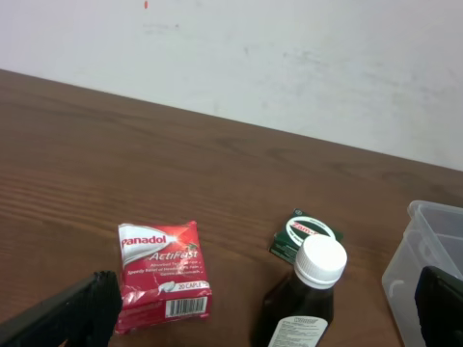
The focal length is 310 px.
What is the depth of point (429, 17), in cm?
51.0
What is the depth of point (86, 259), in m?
0.28
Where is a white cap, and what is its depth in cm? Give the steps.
Pixel: (321, 254)
Opposite edges: (309, 284), (332, 238)
Apparent size = sqrt((332 - 309)**2 + (284 - 238)**2) = 51 px
Physical size ~ 3.3 cm
Distance = focal length * physical size / apparent size = 310 * 3.3 / 51 = 20.1 cm
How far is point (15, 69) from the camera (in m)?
0.57
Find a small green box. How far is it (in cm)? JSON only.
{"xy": [302, 226], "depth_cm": 34.8}
